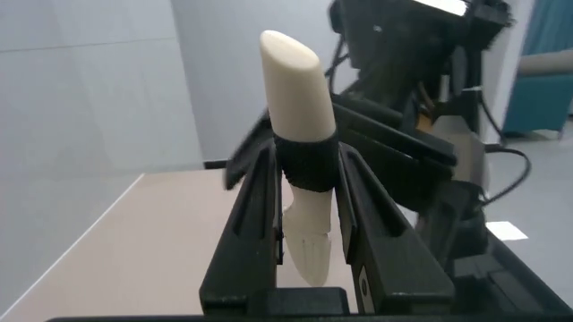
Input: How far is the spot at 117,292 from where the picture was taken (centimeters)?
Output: Roughly 49.5 cm from the viewpoint.
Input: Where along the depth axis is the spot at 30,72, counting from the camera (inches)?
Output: I'd estimate 22.0 in.
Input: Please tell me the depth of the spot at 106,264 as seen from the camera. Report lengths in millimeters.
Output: The spot at 106,264 sits about 559 mm away.
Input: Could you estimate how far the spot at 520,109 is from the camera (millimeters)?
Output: The camera is 2581 mm from the spot at 520,109.
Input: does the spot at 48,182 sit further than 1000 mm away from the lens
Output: No.
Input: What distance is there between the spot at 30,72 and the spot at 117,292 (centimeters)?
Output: Looks like 45.7 cm.
